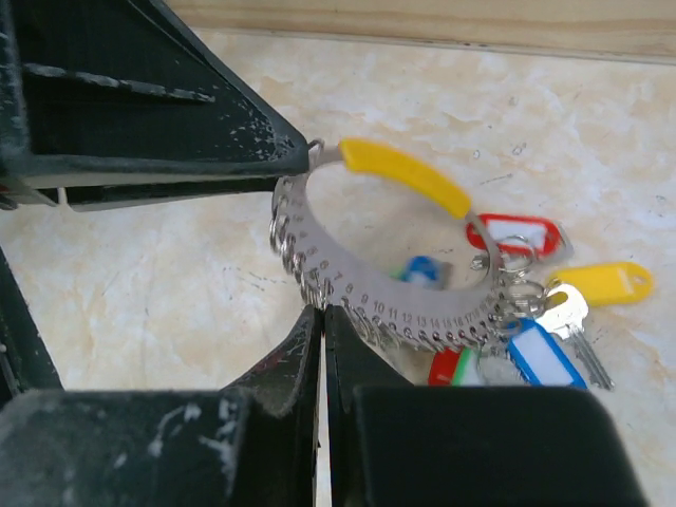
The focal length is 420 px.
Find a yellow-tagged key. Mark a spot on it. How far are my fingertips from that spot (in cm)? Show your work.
Where the fingertips would meet: at (327, 313), depth: about 14.9 cm
Yellow-tagged key: at (614, 282), depth: about 20.6 cm
Forward = object depth - fingertip depth = 20.6 - 14.9 = 5.7 cm
Right of the fingertips: about 14.3 cm
Down from the fingertips: about -0.7 cm
Straight-line distance = sqrt(forward^2 + right^2 + down^2) = sqrt(5.7^2 + 14.3^2 + (-0.7)^2) = 15.4 cm
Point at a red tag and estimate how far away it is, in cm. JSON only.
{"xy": [541, 231], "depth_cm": 22.2}
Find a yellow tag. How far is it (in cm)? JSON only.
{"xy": [364, 155], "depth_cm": 16.2}
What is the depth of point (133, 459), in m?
0.030
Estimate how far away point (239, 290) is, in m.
0.260
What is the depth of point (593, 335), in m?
0.203
